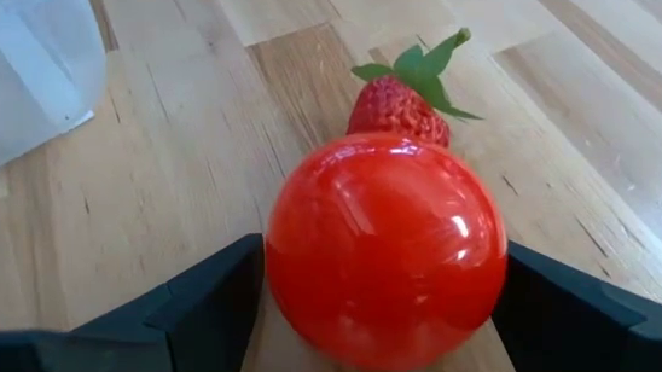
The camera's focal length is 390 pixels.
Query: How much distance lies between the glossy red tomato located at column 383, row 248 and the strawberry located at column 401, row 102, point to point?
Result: Roughly 50 mm
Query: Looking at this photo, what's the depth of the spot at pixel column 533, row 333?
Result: Roughly 80 mm
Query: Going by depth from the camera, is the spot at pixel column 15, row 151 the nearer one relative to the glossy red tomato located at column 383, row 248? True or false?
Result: False
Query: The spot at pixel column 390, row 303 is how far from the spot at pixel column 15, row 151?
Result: Roughly 127 mm
